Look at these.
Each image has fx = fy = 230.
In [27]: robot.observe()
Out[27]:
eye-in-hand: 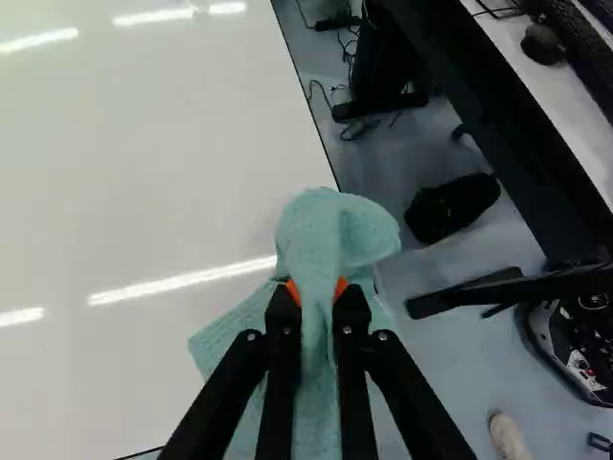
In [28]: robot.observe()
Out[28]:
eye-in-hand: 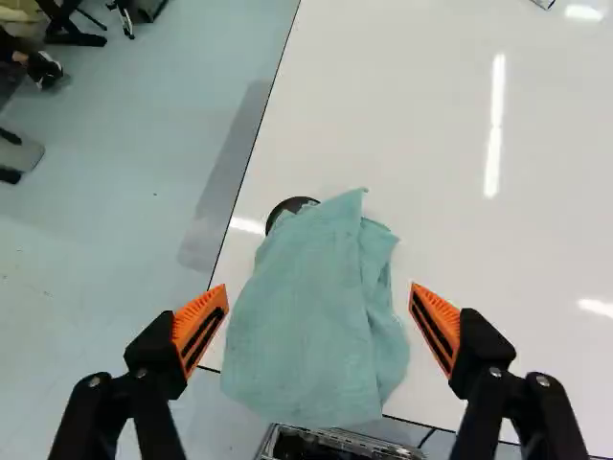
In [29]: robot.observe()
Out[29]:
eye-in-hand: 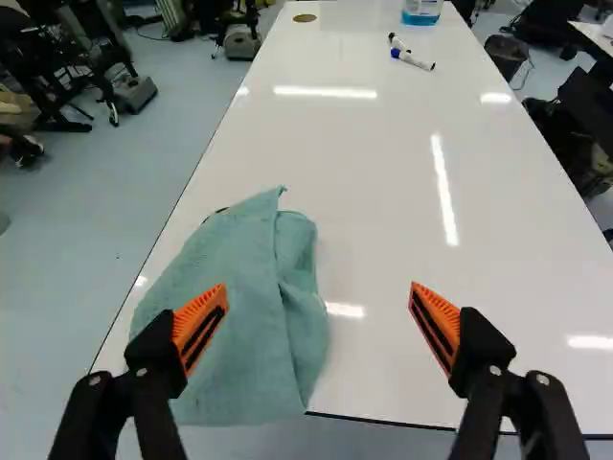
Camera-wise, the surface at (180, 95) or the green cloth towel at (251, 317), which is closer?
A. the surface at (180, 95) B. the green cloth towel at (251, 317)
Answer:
B.
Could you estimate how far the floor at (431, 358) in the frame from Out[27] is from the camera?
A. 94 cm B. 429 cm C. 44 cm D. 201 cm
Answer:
A.
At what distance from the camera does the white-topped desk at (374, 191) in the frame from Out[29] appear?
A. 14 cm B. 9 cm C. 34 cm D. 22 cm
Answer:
C.
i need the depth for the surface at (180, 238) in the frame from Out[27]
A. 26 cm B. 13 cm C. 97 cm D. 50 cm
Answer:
A.
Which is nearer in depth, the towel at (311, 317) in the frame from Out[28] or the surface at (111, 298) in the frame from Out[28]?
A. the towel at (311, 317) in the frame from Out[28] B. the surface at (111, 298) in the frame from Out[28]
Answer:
A.
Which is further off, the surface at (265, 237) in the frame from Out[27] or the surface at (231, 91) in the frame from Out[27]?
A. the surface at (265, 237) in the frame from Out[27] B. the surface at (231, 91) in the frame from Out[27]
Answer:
B.
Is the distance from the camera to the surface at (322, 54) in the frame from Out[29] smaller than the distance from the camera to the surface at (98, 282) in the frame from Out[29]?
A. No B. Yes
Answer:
B.
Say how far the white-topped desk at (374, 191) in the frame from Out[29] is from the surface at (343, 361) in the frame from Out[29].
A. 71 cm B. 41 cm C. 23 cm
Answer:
C.
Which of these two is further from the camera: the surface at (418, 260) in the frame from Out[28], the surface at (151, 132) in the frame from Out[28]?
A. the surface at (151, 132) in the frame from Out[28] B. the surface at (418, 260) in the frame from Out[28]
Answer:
A.
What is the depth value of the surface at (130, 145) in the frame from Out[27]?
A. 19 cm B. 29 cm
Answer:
B.
